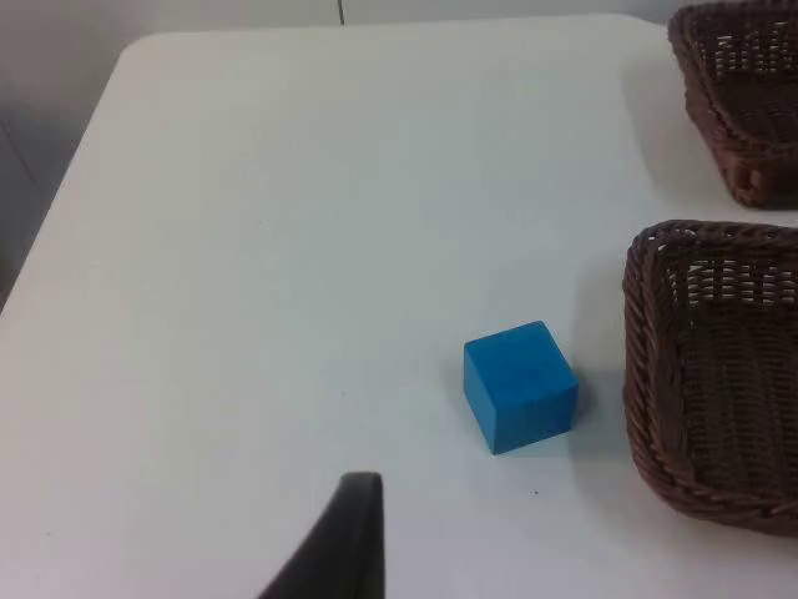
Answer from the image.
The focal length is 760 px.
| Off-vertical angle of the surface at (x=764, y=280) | 19° |
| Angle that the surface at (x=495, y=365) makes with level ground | 1° |
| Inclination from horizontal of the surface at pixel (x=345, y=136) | 0° |
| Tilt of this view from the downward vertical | 41° |
